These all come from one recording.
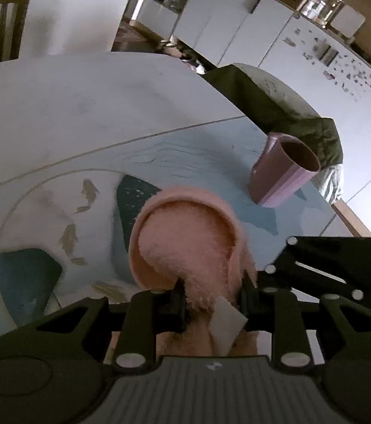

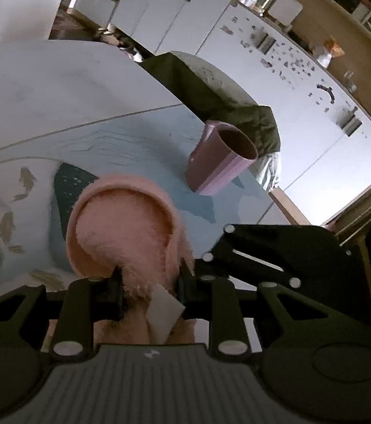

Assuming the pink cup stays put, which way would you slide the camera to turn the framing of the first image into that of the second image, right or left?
Right.

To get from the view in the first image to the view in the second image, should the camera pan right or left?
Right.

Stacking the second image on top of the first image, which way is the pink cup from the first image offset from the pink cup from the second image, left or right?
Right.

